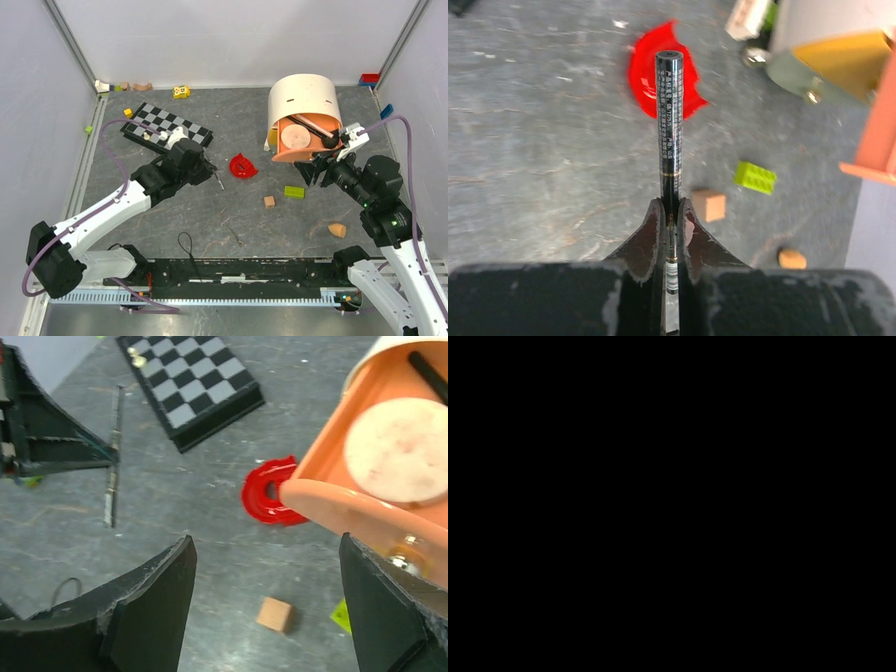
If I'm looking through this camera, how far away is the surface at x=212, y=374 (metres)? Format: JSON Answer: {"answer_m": 0.591}
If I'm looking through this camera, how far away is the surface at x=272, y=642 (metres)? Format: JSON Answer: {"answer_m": 0.403}
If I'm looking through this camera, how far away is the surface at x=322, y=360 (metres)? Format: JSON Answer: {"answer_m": 0.580}
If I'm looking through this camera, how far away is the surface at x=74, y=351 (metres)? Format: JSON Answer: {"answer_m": 0.874}
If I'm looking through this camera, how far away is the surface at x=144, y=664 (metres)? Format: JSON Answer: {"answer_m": 0.092}
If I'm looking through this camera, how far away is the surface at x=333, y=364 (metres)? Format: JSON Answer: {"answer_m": 0.568}
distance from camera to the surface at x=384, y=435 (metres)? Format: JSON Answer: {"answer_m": 0.263}
